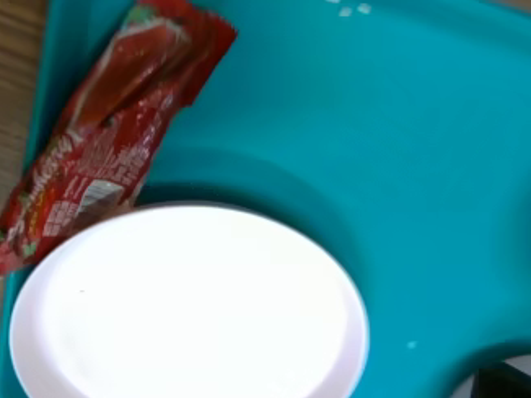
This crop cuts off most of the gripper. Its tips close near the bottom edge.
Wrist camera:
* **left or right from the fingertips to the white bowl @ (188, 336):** left
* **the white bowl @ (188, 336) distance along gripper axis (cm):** 16.0
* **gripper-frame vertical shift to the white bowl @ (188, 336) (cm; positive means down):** 13.0
